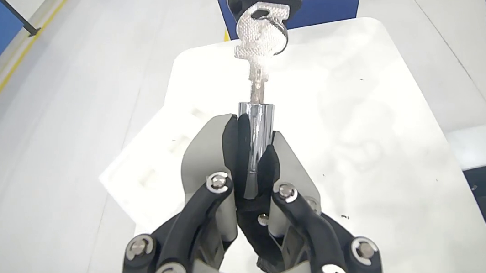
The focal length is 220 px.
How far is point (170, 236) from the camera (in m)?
0.071
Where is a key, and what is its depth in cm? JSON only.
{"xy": [261, 32], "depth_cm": 11.6}
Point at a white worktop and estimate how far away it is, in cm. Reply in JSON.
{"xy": [384, 165], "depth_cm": 38.6}
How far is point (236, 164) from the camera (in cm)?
10.9
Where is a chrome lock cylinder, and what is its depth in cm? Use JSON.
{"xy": [257, 128], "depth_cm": 10.7}
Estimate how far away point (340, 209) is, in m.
0.365
